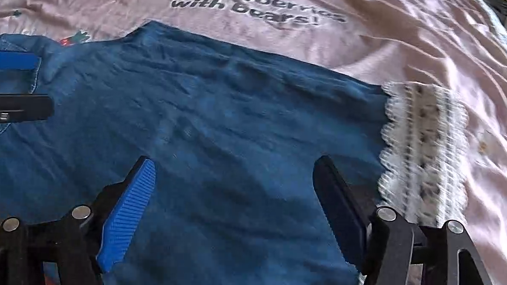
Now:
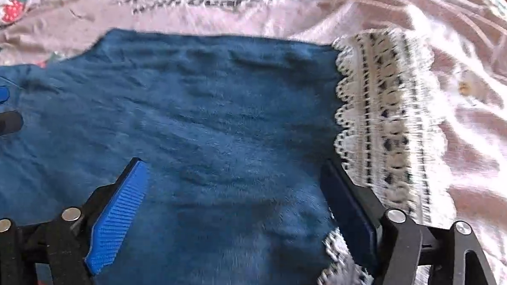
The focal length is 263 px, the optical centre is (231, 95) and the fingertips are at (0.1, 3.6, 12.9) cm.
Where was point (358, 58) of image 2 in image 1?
[405, 107]
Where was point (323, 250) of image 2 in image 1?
[356, 284]
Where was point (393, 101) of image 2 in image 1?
[431, 154]
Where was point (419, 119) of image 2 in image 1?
[450, 174]
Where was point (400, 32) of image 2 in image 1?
[444, 90]
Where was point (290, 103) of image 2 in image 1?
[338, 137]
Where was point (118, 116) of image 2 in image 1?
[158, 120]
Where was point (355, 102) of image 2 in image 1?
[399, 148]
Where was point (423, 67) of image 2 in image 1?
[459, 128]
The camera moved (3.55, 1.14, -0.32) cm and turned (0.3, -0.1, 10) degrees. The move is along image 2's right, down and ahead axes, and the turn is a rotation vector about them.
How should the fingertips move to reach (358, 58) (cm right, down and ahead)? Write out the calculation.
Match in image 1: (405, 107)
Lens distortion: too large to triangulate
Depth by eye: about 15.6 cm
Right of the camera: about 8.3 cm
Down from the camera: about -2.4 cm
Offset = (right, down, depth) - fingertips = (8.3, -2.4, 15.6) - (0.1, 3.6, 12.9) = (8.2, -6.0, 2.7) cm
Between the fingers? no
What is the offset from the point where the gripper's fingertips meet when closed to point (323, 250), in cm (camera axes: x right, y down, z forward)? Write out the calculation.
Match in image 1: (356, 284)
Lens distortion: too large to triangulate
Depth by eye: about 10.1 cm
Right of the camera: about 4.3 cm
Down from the camera: about 7.2 cm
Offset = (right, down, depth) - fingertips = (4.3, 7.2, 10.1) - (0.1, 3.6, 12.9) = (4.2, 3.6, -2.8) cm
Between the fingers? no
